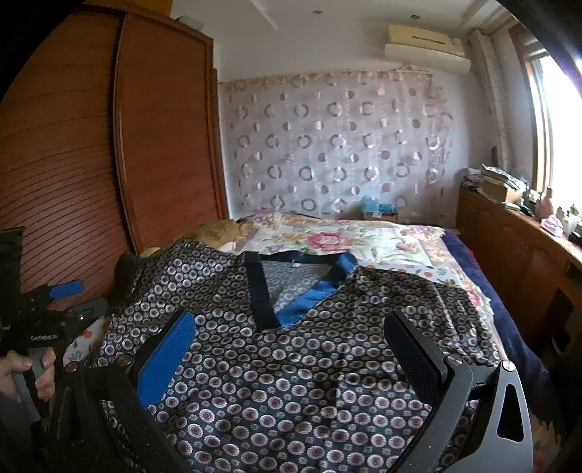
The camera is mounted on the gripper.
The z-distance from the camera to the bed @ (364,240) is 1.24 meters.
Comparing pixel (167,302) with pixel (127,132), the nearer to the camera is pixel (167,302).
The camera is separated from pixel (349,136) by 1.86 meters.
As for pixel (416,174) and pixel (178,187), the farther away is pixel (416,174).
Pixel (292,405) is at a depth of 0.18 meters.
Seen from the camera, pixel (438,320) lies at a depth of 0.26 meters.
